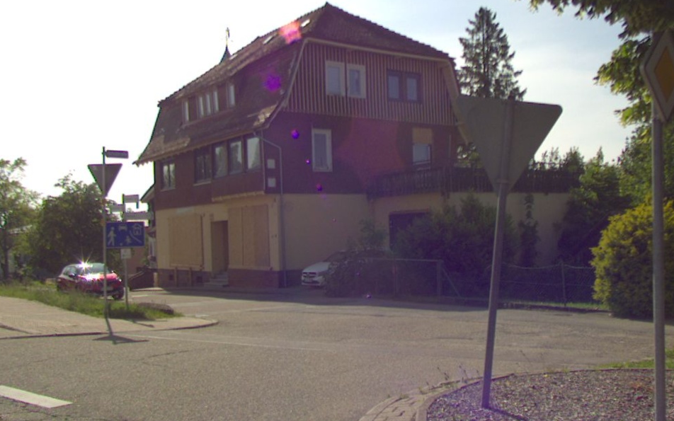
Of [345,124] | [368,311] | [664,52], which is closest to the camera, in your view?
[664,52]

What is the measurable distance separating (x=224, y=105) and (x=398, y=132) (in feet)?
27.8

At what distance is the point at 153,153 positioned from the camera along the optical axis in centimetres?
3978

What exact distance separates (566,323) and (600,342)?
3.18 meters

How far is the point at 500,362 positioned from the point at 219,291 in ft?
82.1

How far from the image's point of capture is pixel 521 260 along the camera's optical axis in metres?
31.2

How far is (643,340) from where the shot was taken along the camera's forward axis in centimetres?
1156

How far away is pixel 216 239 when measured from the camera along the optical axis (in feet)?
116

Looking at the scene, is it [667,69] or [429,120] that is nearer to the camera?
[667,69]

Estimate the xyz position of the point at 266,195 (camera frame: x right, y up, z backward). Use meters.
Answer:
(-2.93, 0.58, -29.48)

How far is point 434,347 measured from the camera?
11531 mm

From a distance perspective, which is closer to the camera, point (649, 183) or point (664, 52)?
point (664, 52)

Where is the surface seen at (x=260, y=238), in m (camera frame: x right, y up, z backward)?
(-3.36, -1.22, -30.81)

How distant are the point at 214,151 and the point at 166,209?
7.84m

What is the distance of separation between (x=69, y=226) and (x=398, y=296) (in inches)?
1377

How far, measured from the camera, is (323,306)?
2202 cm

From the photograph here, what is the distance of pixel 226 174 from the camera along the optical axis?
32011mm

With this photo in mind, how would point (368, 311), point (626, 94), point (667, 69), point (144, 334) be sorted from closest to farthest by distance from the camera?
point (667, 69) < point (626, 94) < point (144, 334) < point (368, 311)

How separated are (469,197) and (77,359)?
18750 mm

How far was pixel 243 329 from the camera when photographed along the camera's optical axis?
15271mm

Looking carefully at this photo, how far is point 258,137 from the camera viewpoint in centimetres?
2952

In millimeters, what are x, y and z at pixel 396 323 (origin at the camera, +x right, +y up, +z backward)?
(1368, -2512, -16127)

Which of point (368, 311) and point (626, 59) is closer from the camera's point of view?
point (626, 59)
